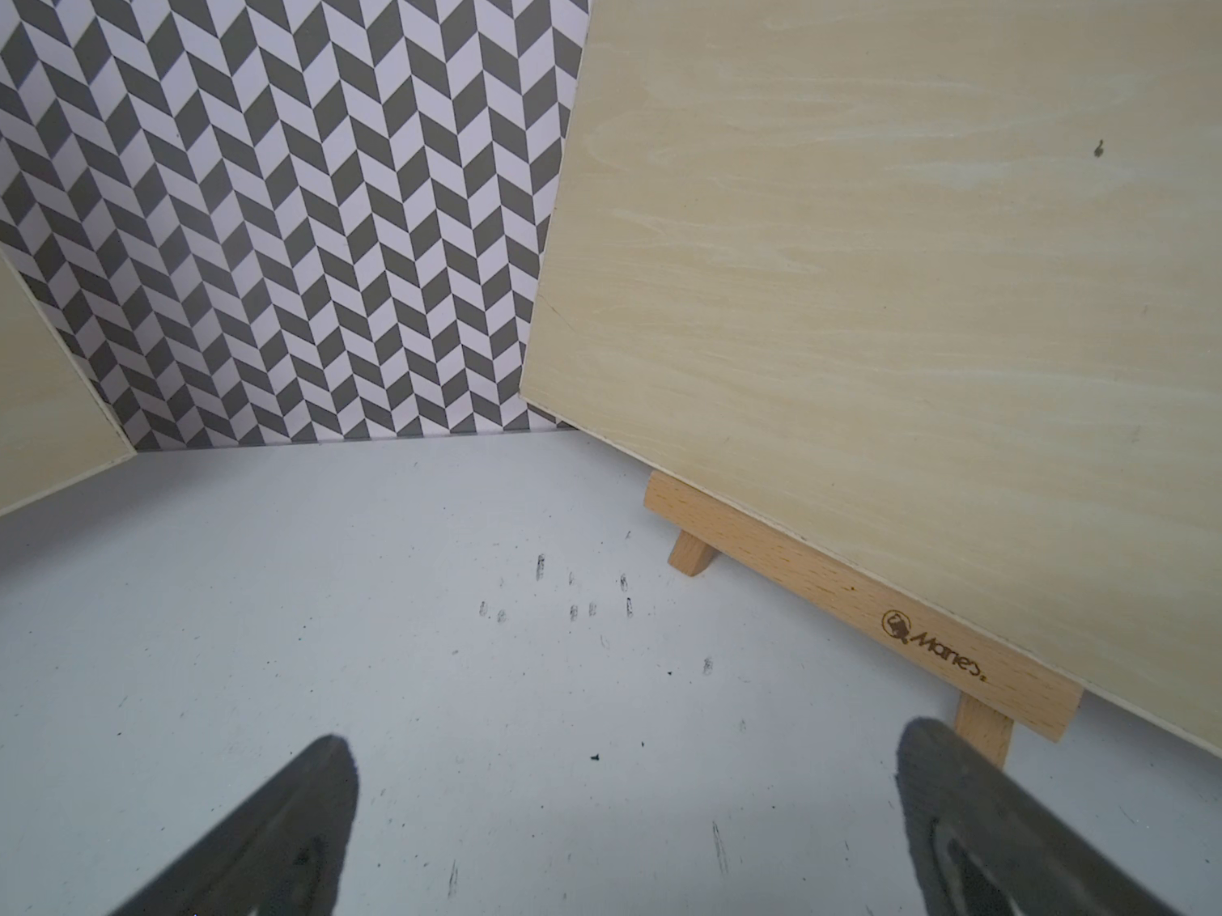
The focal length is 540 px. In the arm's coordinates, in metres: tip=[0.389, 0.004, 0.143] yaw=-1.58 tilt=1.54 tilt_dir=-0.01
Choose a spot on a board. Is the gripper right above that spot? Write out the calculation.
Board: at (931, 297)
Spot straight below the gripper: below the picture
Gap right in the picture ≈ 0.136 m
Gap up in the picture ≈ 0.154 m
Picture right, in the arm's axes = (cos(yaw), sin(yaw)) = (cos(-1.58), sin(-1.58)) = (-0.009, -1.000)
Picture up, in the arm's axes = (-sin(yaw), cos(yaw)) = (1.000, -0.009)
Move = gap right * picture right + gap up * picture up = 0.136 * (-0.009, -1.000) + 0.154 * (1.000, -0.009) = (0.153, -0.137) m
Target = tip + move = (0.389, 0.004) + (0.153, -0.137) = (0.542, -0.133) m
Length of the move = sqrt(0.153^2 + (-0.137)^2) = 0.205 m
Lined up (within 0.02 m)? 0.205 >= 0.02, so no
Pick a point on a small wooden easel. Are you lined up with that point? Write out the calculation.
Small wooden easel: at (1012, 688)
Spot straight below the gripper: below the picture
Gap right in the picture ≈ 0.155 m
Gap up in the picture ≈ 0.080 m
Picture right, in the arm's axes = (cos(yaw), sin(yaw)) = (cos(-1.58), sin(-1.58)) = (-0.009, -1.000)
Picture up, in the arm's axes = (-sin(yaw), cos(yaw)) = (1.000, -0.009)
Move = gap right * picture right + gap up * picture up = 0.155 * (-0.009, -1.000) + 0.080 * (1.000, -0.009) = (0.079, -0.156) m
Target = tip + move = (0.389, 0.004) + (0.079, -0.156) = (0.468, -0.152) m
Length of the move = sqrt(0.079^2 + (-0.156)^2) = 0.175 m
Lined up (within 0.02 m)? 0.175 >= 0.02, so no
